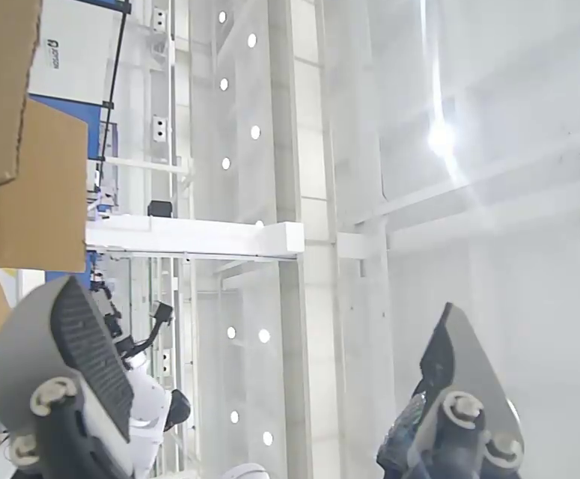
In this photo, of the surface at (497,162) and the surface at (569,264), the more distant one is the surface at (497,162).
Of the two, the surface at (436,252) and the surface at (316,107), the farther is the surface at (316,107).
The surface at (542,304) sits 10.0 feet from the camera.
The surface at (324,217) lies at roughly 16.5 feet from the camera.
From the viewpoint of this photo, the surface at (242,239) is 17.6 feet away.
